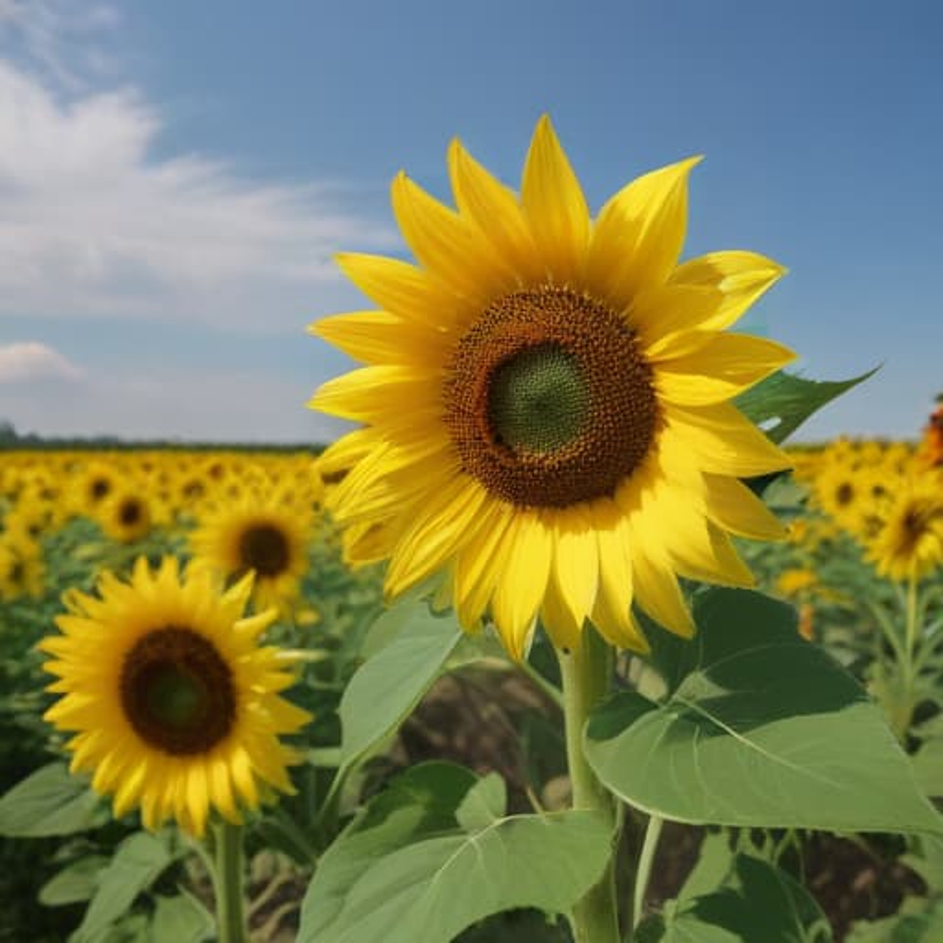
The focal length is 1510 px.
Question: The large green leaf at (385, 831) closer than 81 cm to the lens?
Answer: Yes.

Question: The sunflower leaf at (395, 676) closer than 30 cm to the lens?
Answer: No.

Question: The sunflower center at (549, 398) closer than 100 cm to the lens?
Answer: Yes.

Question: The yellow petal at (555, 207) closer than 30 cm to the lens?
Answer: No.

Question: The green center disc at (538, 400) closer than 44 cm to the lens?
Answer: No.

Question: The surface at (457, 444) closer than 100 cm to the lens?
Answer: Yes.

